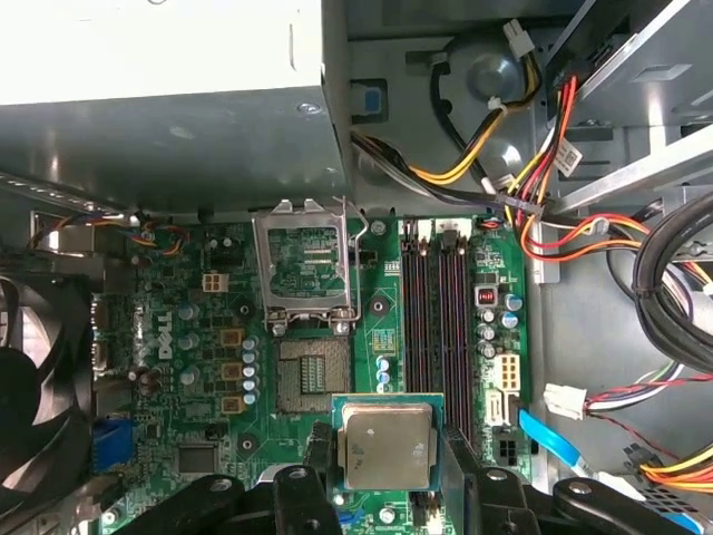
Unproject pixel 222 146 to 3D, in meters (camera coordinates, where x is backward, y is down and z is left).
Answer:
(-0.147, -0.043, 0.045)

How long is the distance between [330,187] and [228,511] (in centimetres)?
14.6

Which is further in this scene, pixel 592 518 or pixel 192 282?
pixel 192 282

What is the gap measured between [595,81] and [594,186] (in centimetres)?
4.9

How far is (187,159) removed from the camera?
160 millimetres

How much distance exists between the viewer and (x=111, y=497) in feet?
0.78

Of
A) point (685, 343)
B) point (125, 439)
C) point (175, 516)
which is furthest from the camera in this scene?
point (125, 439)

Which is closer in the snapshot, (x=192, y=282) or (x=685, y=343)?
(x=685, y=343)

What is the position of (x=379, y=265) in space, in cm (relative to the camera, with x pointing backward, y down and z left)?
(-24.5, -0.4, -1.3)

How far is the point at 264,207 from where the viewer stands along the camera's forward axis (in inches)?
9.76

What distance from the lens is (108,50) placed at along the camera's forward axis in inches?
4.28

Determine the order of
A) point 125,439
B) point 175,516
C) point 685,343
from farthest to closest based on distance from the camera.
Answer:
1. point 125,439
2. point 685,343
3. point 175,516

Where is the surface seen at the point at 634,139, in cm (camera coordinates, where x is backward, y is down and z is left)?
(-24.7, -7.6, -15.8)

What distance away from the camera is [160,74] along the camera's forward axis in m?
0.11

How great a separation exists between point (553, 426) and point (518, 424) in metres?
0.03

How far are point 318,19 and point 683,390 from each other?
27.2 centimetres

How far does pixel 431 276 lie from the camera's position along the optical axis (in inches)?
9.42

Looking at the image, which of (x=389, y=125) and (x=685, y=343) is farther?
(x=389, y=125)

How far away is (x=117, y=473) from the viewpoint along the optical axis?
24.6 centimetres

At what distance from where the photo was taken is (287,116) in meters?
0.12

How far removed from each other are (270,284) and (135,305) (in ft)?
0.27

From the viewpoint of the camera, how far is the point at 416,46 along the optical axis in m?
0.26
